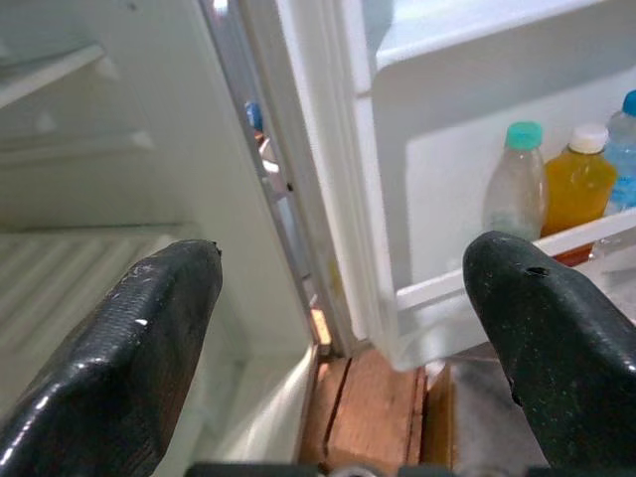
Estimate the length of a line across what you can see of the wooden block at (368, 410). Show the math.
Physical size ~ 9.2 cm
Edge pixels: (338, 407), (410, 416)
Size in the image = sqrt((410 - 338)**2 + (416 - 407)**2) = 73 px
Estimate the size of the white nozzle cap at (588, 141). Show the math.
Physical size ~ 2.8 cm
Edge pixels: (588, 123), (588, 153)
Size in the image = 153 - 123 = 30 px
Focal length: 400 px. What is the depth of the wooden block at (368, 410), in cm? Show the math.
Depth = focal length * physical size / size in the image = 400 * 9.2 / 73 = 50.4 cm
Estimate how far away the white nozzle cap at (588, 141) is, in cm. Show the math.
Depth = focal length * physical size / size in the image = 400 * 2.8 / 30 = 37.3 cm
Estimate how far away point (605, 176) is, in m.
0.37
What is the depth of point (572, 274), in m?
0.07
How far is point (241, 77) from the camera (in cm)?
30.3
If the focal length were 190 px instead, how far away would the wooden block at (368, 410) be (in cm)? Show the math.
Depth = focal length * physical size / size in the image = 190 * 9.2 / 73 = 23.9 cm
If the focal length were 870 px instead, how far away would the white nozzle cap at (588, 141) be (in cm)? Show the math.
Depth = focal length * physical size / size in the image = 870 * 2.8 / 30 = 81.2 cm
